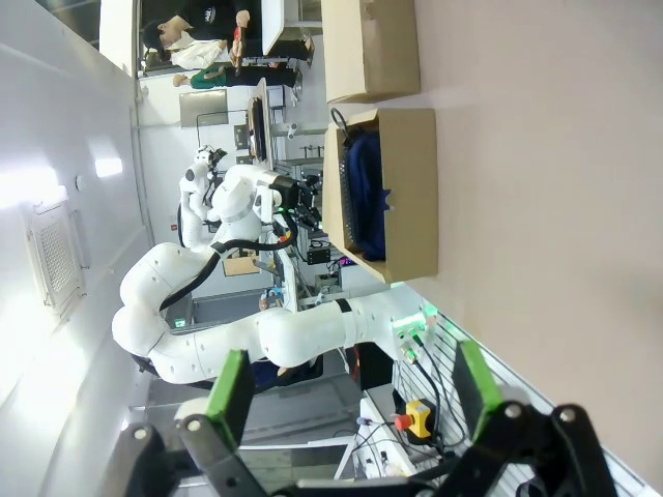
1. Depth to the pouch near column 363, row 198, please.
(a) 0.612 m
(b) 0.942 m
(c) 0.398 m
(a) 0.612 m
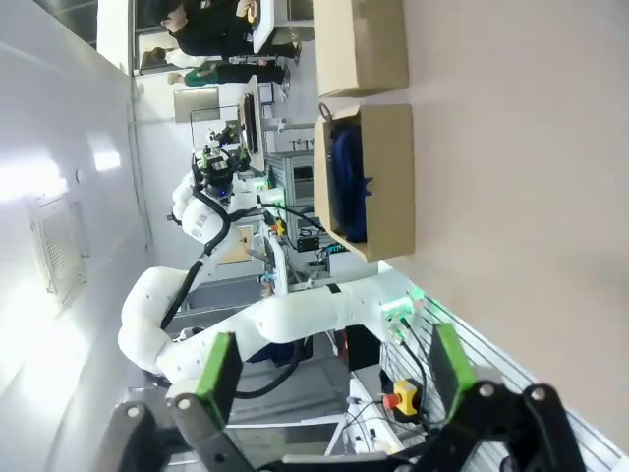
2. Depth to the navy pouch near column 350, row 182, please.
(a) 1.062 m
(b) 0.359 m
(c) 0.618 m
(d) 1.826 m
(c) 0.618 m
